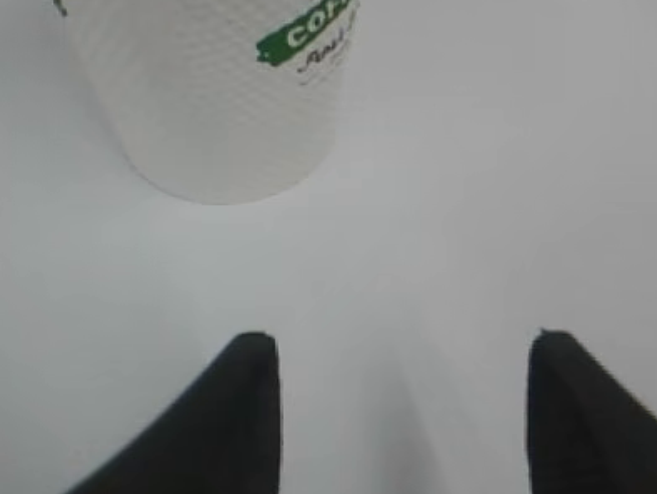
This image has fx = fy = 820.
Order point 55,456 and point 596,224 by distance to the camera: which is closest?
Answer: point 55,456
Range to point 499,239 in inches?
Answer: 7.9 inches
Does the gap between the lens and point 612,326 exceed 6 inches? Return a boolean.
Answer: true
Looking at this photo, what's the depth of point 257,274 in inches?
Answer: 7.7 inches
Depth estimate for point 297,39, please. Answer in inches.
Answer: 6.2 inches
